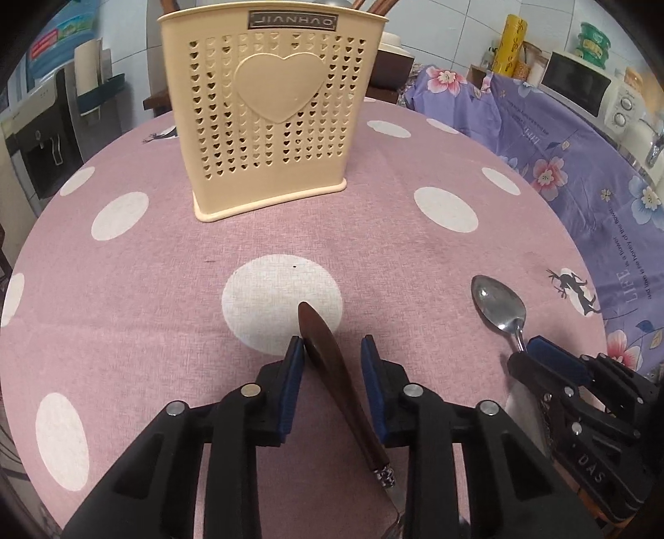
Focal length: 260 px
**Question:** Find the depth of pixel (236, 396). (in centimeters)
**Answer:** 7.2 centimeters

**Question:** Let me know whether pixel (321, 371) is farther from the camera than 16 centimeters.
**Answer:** no

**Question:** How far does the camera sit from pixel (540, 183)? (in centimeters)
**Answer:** 54.2 centimeters

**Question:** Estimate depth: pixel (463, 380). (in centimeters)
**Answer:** 12.8 centimeters

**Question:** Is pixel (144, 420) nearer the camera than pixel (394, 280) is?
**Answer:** yes

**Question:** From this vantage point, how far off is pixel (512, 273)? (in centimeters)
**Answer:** 18.8 centimeters

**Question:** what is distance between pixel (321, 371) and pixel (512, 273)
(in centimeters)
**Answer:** 18.8 centimeters

